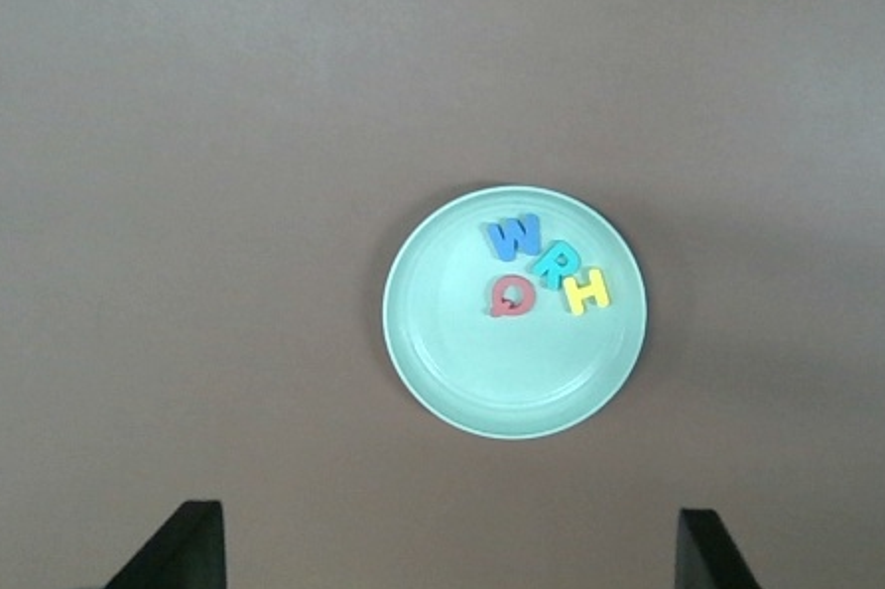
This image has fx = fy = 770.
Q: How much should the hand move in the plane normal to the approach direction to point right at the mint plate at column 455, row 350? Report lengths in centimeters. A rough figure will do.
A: left 3 and down 5
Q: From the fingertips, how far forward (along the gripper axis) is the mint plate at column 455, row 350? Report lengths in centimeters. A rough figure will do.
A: 44
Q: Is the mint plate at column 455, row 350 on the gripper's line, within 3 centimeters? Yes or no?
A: No
